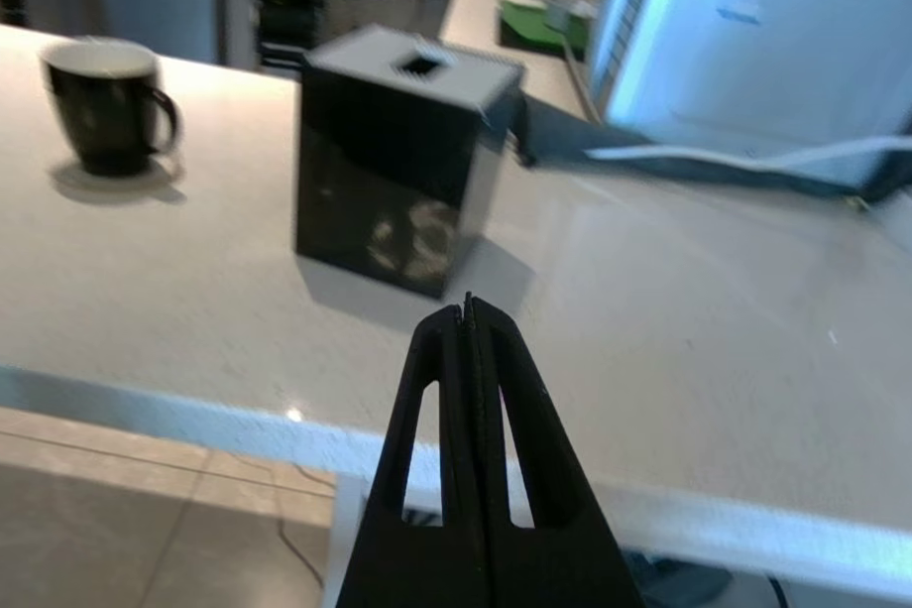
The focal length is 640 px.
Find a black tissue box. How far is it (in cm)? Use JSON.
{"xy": [411, 99], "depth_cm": 38.7}
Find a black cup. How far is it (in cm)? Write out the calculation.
Position in the image: (103, 69)
Opposite edges: (88, 38), (140, 173)
Size in the image = sqrt((140 - 88)**2 + (173 - 38)**2) = 145 px
True size ~ 11.3 cm
Distance from the camera = focal length * true size / size in the image = 640 * 11.3 / 145 = 49.9 cm
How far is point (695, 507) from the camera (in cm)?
36.7
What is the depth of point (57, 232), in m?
0.465
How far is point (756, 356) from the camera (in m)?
0.474
